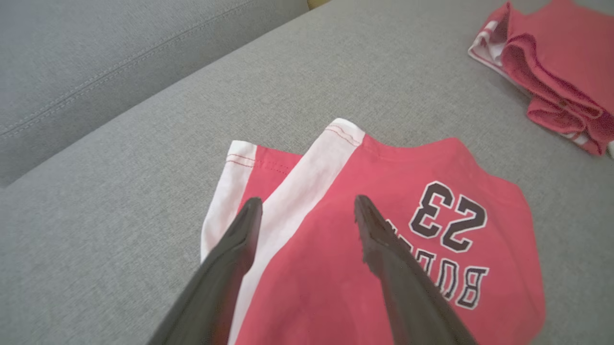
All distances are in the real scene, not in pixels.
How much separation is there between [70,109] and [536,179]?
494 mm

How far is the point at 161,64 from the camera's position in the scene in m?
0.321

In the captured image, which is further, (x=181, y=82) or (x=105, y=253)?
(x=181, y=82)

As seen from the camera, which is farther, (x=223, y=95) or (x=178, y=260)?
(x=223, y=95)

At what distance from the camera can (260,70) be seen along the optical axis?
239 mm

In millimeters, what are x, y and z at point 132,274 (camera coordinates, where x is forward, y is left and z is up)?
(148, 113, -59)

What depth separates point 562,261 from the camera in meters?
0.157

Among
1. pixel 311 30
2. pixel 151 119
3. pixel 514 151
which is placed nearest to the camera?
pixel 514 151

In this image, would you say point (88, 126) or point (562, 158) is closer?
point (562, 158)

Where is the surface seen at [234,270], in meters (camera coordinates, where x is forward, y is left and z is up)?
(0.073, 0.023, -0.027)

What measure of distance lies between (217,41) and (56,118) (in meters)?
0.233

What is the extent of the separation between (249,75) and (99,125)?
0.748 feet

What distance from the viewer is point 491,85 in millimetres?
221

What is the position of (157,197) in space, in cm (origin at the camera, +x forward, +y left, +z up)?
(17.3, 11.1, -1.0)

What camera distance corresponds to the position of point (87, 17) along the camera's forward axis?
0.304 m

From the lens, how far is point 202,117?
0.688 ft

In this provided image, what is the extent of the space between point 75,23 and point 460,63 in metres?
0.486

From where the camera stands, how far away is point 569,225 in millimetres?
167

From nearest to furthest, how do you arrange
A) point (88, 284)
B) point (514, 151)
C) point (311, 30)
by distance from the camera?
1. point (88, 284)
2. point (514, 151)
3. point (311, 30)

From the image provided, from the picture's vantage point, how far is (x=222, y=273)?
2.71 inches

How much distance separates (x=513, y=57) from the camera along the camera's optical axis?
186 millimetres

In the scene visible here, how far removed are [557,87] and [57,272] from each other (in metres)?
0.392
